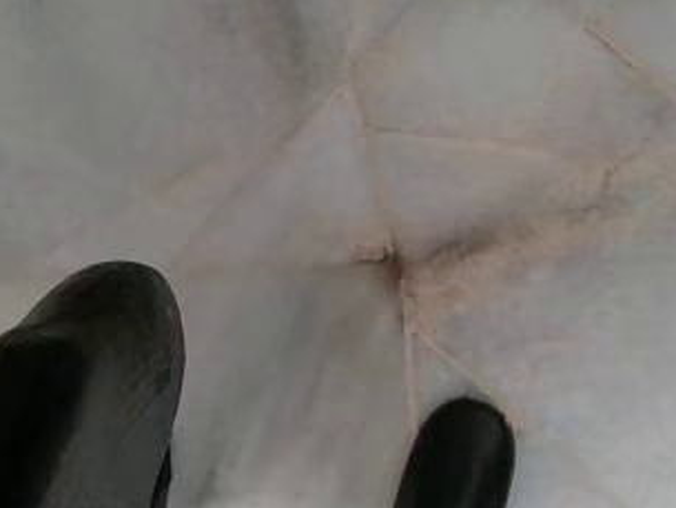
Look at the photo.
How far do you reckon the spot at (346, 387) is from the spot at (510, 313), in cm? Roughly 13.1 cm.
What's the depth to the spot at (253, 5), in cm? Roughly 69.4 cm.
At what distance from the camera does the spot at (479, 331) appear, in cm? Roughly 64.3 cm.
The spot at (351, 451) — depth, in cm? Roughly 65.5 cm.
What is the true 3D distance from the spot at (477, 254) to the spot at (628, 171), in cm? Roughly 12.1 cm.
How far is the spot at (628, 171) from me, looking through this camera, in cm? Roughly 63.2 cm.
the depth at the spot at (346, 387), in cm? Roughly 65.9 cm.
